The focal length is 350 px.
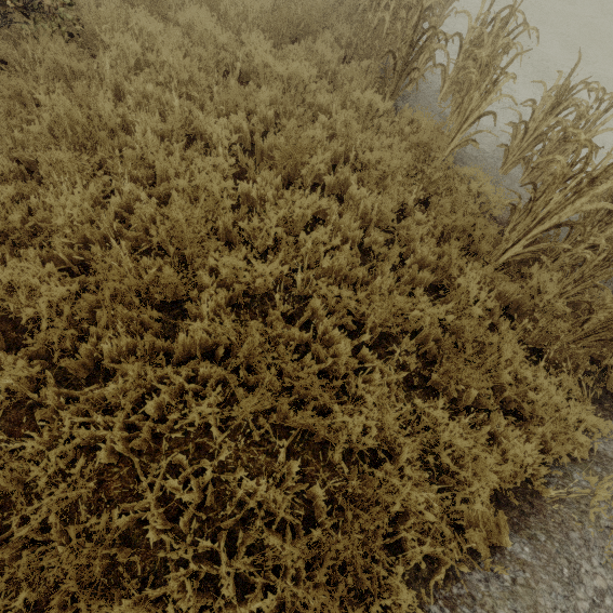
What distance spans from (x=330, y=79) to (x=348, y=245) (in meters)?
4.11

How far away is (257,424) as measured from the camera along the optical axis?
10.5 feet

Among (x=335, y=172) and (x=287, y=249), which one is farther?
(x=335, y=172)

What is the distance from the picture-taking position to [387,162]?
4678 millimetres

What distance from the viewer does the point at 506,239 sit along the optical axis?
468cm

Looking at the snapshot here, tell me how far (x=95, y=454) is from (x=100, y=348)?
0.86 meters

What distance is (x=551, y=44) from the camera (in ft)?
36.6

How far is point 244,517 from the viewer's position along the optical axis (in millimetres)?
2812

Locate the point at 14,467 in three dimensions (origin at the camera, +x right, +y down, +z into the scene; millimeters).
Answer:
(-2068, 1144, 2444)

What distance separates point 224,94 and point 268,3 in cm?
344

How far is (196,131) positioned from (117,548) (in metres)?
4.78

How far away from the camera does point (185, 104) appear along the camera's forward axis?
15.7ft

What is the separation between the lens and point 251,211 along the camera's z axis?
4519mm

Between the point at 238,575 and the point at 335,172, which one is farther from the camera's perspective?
the point at 335,172

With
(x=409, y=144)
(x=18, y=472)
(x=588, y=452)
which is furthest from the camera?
(x=409, y=144)

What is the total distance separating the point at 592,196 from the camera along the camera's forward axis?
3.73 m

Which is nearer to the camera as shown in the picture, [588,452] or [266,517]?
[266,517]

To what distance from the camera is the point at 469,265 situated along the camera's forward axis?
3933 mm

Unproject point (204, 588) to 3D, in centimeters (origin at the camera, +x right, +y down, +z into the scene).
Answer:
(-75, 209, 253)

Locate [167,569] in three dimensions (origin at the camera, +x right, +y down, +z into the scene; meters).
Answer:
(-1.04, 1.96, 2.55)

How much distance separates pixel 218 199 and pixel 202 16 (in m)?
3.57

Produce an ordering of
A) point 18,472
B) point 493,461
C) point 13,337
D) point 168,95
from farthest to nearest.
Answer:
1. point 168,95
2. point 13,337
3. point 493,461
4. point 18,472

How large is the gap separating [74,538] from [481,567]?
3.00m
